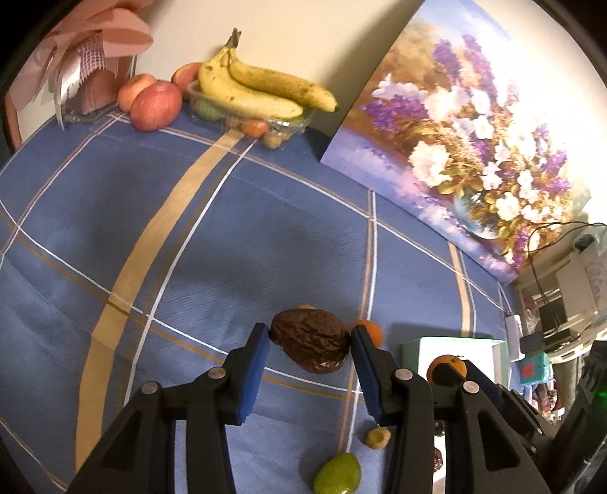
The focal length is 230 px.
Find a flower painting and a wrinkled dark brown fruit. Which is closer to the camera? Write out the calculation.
Flower painting: at (441, 131), depth ≈ 26.0 cm
Wrinkled dark brown fruit: at (313, 336), depth ≈ 10.9 cm
Compare the depths: 10.9 < 26.0
Answer: wrinkled dark brown fruit
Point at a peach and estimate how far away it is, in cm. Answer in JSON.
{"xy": [156, 105], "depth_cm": 19.9}
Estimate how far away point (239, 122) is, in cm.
27.8
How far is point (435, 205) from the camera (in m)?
0.353
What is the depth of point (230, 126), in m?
0.287
